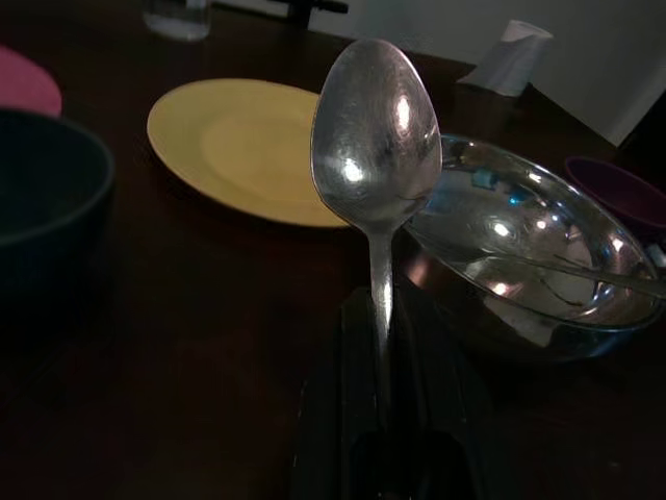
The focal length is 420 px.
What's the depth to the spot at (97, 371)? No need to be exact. It's roughly 17 cm from the lens.
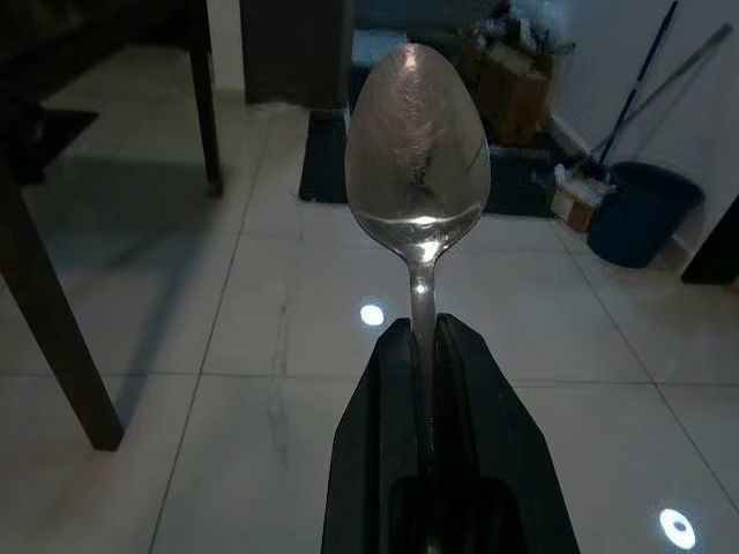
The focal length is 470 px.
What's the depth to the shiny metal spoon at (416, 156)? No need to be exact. It's roughly 12 cm from the lens.
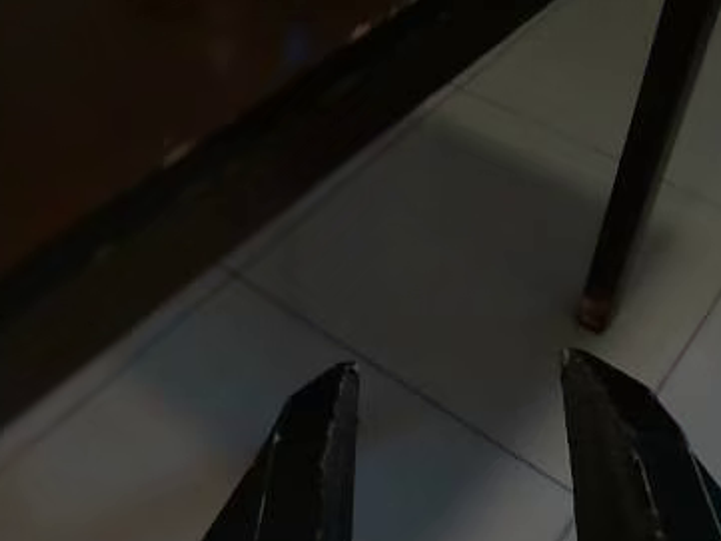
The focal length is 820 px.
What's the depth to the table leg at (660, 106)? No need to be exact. It's roughly 73 cm from the lens.
